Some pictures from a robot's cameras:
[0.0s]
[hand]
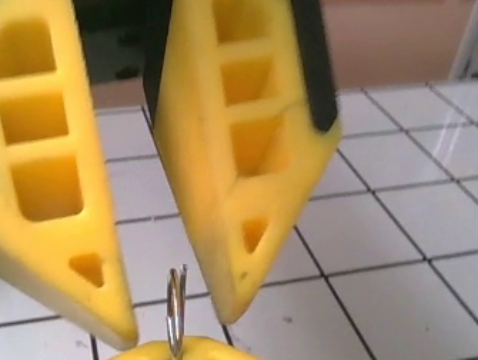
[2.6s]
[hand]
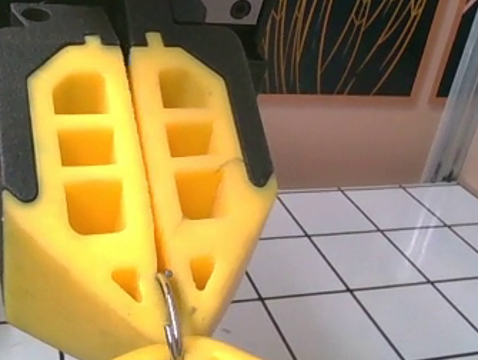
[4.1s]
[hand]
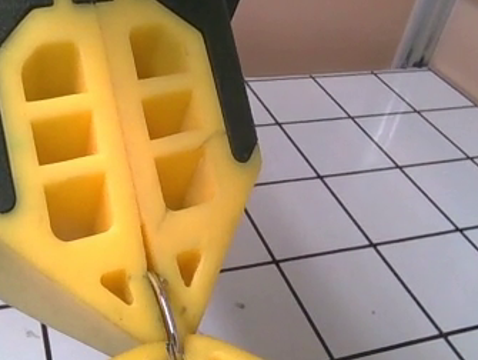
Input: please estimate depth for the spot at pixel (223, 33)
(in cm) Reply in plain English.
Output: Looks like 10.6 centimeters.
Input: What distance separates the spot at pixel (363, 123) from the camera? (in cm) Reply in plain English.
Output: Approximately 71.2 centimeters.
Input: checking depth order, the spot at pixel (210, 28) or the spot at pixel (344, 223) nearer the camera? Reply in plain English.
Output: The spot at pixel (210, 28) is closest.
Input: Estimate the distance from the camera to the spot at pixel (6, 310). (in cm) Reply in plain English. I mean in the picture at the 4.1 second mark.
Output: Roughly 40.1 centimeters from the viewpoint.
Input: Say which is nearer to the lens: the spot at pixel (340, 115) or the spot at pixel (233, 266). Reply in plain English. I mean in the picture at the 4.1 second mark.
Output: Closer: the spot at pixel (233, 266)
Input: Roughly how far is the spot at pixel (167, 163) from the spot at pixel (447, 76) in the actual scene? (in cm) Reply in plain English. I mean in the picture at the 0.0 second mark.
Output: ~87.5 centimeters
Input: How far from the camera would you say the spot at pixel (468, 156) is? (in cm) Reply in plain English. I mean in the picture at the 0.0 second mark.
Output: Looks like 67.9 centimeters.
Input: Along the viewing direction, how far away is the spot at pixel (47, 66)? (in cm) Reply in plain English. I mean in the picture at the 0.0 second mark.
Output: 9.8 centimeters, roughly.
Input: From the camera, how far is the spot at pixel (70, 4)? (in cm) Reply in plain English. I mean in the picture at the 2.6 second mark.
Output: Roughly 11.8 centimeters.
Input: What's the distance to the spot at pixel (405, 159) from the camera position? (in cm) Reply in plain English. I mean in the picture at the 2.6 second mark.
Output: I'd estimate 93.3 centimeters.
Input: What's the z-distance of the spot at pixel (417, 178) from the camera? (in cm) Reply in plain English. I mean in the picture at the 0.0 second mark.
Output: The camera is 63.3 centimeters from the spot at pixel (417, 178).
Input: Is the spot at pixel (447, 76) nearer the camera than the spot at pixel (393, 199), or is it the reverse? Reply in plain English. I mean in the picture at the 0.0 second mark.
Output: The spot at pixel (393, 199).
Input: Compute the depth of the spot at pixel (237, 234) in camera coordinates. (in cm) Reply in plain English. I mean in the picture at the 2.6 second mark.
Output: 10.3 centimeters or so.
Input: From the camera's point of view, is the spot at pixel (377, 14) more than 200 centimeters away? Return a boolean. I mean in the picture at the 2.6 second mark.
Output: false
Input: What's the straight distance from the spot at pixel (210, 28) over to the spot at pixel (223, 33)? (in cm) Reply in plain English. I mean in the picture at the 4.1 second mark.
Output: ~0.3 centimeters
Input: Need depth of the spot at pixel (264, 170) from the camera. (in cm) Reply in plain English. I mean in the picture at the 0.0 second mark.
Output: 11.2 centimeters.
